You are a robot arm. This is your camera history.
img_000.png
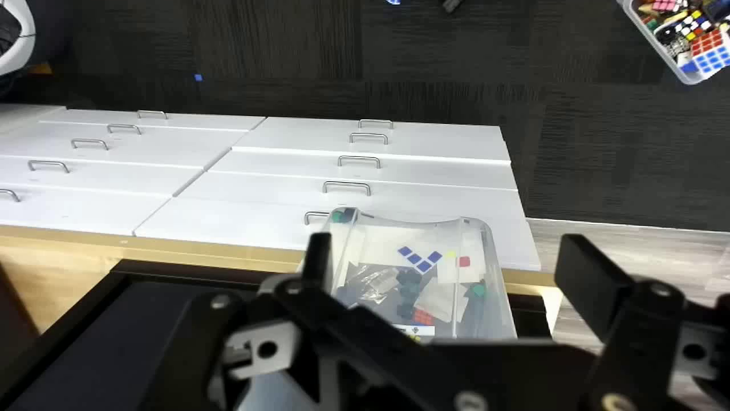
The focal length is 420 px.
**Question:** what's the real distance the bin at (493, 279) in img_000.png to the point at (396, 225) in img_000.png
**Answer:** 155 millimeters

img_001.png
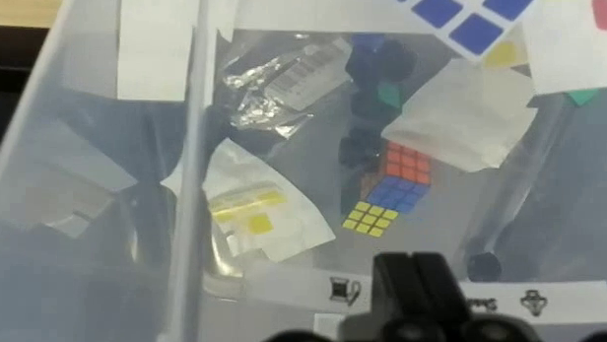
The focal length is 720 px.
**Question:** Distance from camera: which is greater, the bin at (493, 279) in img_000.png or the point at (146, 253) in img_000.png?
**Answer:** the point at (146, 253) in img_000.png

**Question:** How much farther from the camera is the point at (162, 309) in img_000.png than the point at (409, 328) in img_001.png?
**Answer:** 552 millimeters

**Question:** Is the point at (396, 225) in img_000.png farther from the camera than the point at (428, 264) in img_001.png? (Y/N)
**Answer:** Y

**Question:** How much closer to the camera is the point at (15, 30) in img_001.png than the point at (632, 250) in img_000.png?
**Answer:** 1097 millimeters

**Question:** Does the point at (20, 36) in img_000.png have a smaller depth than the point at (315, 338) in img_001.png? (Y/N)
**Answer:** N

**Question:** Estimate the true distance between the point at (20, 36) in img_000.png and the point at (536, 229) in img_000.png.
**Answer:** 1771 millimeters

